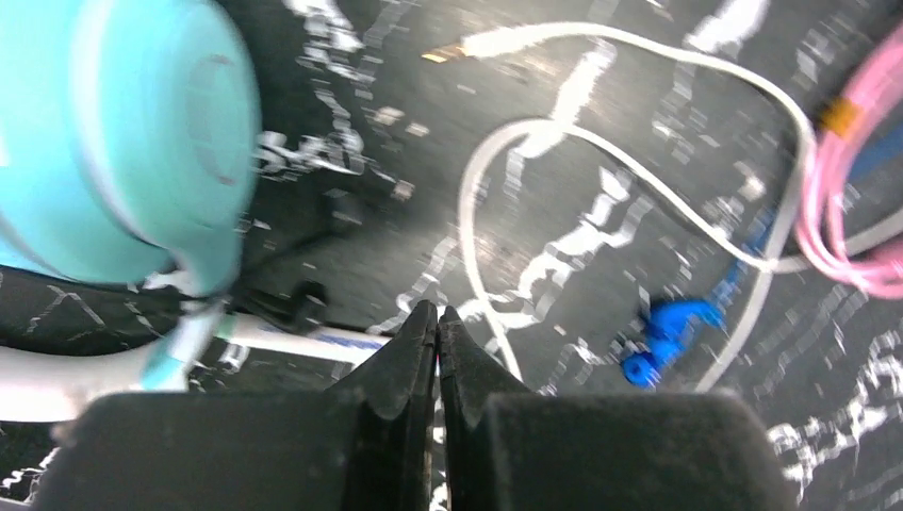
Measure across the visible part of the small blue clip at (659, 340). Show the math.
Actual size ≈ 5.0 cm
Endpoints: (623, 371), (706, 301)
Apparent size = sqrt((706 - 623)^2 + (371 - 301)^2) = 109 px
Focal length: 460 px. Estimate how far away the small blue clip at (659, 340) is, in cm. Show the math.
Distance = focal length * actual size / apparent size = 460 * 5.0 / 109 = 21.1 cm
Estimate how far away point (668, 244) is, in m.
0.20
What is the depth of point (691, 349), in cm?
22.8
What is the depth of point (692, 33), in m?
0.16
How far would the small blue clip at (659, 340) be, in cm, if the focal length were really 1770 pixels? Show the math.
Distance = focal length * actual size / apparent size = 1770 * 5.0 / 109 = 81.2 cm
